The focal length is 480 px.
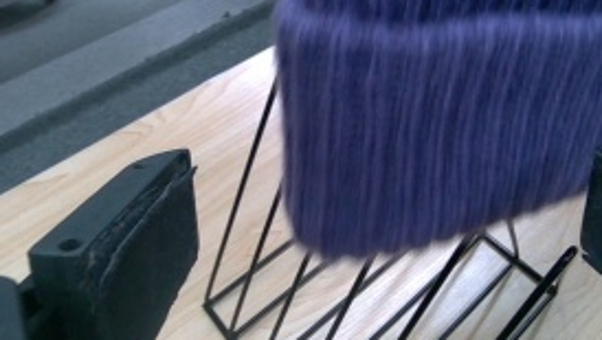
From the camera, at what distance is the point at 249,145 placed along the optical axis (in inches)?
16.93

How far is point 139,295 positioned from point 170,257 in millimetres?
10

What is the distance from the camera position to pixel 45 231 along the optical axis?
15.41 inches

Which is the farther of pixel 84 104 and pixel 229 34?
pixel 229 34

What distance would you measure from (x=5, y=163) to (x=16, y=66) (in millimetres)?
393

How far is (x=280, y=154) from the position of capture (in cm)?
42.1

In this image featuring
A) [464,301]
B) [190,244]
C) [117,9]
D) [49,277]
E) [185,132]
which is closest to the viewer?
[49,277]

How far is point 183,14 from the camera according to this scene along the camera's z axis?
1.593 m

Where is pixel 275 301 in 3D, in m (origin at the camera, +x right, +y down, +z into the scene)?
(-0.016, 0.091, 0.336)

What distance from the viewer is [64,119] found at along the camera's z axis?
1.330 m

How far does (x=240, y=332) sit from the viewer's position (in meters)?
0.328

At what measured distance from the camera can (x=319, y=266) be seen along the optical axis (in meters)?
0.351

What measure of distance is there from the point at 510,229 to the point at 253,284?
197mm

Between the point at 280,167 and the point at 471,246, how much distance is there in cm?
16.8

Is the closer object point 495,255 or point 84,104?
point 495,255

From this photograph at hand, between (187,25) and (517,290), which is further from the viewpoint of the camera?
(187,25)

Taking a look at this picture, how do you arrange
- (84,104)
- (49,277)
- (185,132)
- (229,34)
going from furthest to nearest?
(229,34)
(84,104)
(185,132)
(49,277)

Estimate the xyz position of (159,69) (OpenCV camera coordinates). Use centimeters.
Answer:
(-41.5, -30.0, 143.2)

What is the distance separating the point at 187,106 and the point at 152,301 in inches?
15.92

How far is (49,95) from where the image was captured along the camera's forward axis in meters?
1.394

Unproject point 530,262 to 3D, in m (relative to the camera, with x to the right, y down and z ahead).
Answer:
(0.169, 0.068, 0.341)

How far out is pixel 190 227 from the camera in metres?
0.093

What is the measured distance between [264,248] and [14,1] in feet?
5.525
